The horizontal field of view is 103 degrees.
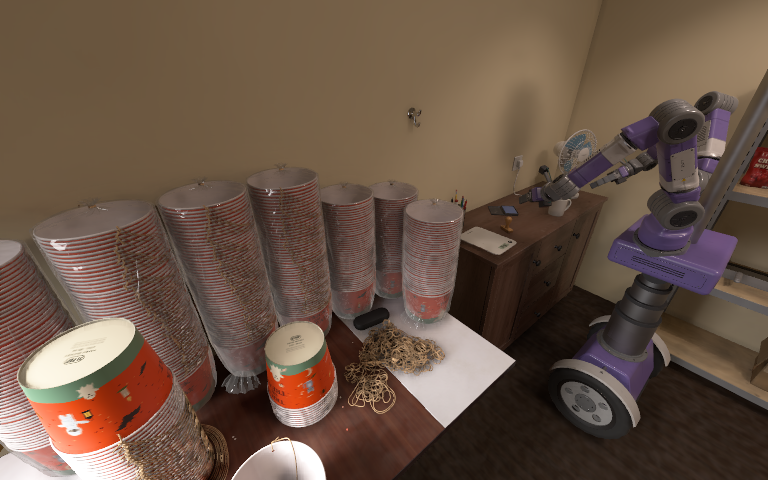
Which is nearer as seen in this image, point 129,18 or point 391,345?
point 129,18

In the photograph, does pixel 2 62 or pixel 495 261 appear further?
pixel 495 261

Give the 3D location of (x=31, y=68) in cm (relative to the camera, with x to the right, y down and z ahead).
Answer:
(-67.7, -32.9, 59.1)

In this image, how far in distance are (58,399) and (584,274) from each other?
2772 millimetres

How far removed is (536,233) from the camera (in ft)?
4.93

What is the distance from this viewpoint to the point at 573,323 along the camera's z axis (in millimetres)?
2076

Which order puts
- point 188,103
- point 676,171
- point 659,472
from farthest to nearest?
1. point 659,472
2. point 676,171
3. point 188,103

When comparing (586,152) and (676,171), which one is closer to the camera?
(676,171)

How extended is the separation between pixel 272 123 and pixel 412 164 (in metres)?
0.62

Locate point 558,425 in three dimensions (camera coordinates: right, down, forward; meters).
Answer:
(0.841, 0.894, 1.484)

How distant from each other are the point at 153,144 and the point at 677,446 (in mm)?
2322

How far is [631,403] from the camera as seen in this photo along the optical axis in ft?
4.13

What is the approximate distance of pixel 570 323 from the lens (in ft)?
6.81

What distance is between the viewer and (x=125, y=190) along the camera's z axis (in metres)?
0.75

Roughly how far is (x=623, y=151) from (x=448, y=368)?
81.1cm

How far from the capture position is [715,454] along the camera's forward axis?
53.95 inches

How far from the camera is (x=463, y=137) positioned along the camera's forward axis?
147.5cm

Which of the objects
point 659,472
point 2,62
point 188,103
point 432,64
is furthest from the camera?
point 659,472

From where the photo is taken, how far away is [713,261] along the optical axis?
1.02 metres

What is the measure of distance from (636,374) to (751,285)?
80.1 centimetres

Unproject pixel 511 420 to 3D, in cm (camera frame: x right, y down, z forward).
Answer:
(62.4, 88.3, 150.6)

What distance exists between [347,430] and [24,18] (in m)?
1.07

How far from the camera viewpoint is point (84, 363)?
18.36 inches
